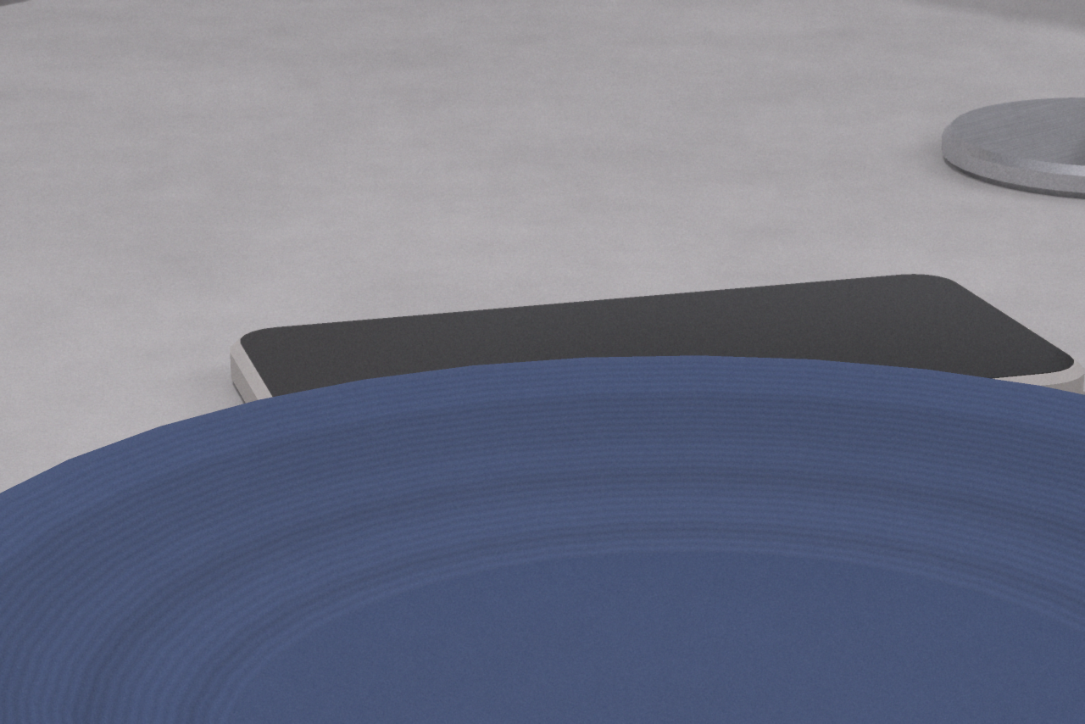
From the camera's point of view, is the point at (939, 388) more than 0.3 metres away?
Yes.
From the camera's point of view, is the point at (233, 465) more than 0.54 metres away?
No.
From the camera's point of view, is the point at (1050, 185) more than 0.29 metres away?
Yes.
From the camera's point of view, is the point at (95, 496) more than 0.78 metres away?
No.
From the camera's point of view, is the point at (8, 537) more than 0.3 metres away?
Yes.
From the camera's point of view, is the point at (1080, 137) more than 0.3 metres away?
Yes.
What is the distance between the camera and the point at (877, 396)? Tell me briefly.
About 0.454 metres.
